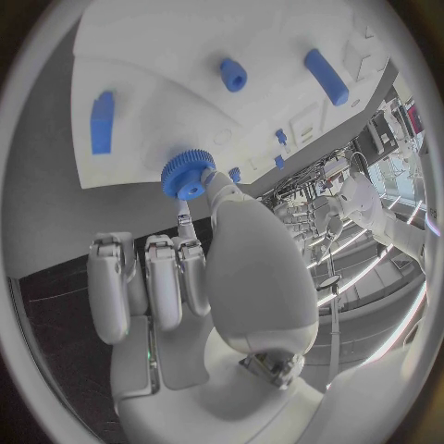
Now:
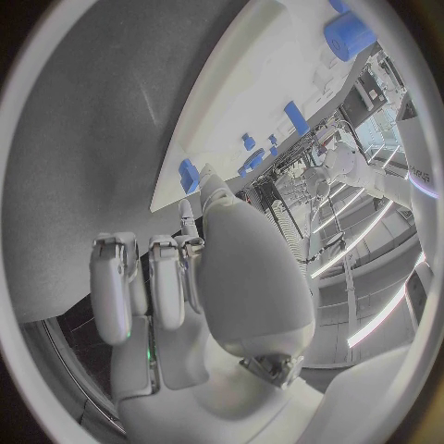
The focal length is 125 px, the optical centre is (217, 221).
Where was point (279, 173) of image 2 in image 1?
[280, 199]
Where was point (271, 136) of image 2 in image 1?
[280, 131]
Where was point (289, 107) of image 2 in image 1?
[316, 55]
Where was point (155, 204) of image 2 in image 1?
[84, 176]
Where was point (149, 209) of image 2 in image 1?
[81, 183]
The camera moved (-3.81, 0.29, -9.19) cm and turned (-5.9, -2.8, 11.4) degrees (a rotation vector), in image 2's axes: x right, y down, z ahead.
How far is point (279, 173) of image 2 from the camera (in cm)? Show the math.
Match in image 1: (280, 199)
Lens distortion: too large to triangulate
Depth by eye ≈ 84.5 cm
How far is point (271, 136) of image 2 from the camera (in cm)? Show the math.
Match in image 1: (280, 131)
Lens distortion: too large to triangulate
Depth by eye ≈ 23.3 cm
